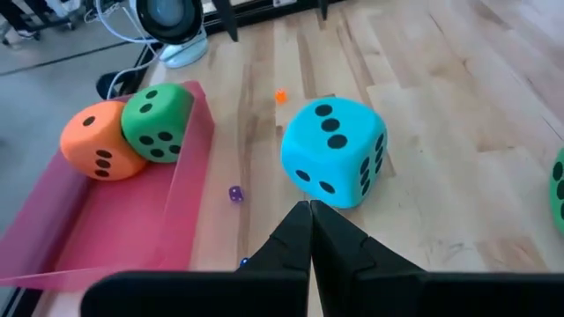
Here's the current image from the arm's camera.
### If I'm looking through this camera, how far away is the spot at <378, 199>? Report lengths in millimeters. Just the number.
290

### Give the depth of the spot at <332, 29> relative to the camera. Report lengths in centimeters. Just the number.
51.2

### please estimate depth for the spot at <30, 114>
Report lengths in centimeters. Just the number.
244.4

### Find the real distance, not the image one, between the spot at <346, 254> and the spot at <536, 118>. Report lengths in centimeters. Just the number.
35.7

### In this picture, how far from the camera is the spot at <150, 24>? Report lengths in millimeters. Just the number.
475

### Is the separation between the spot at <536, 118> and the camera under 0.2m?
no

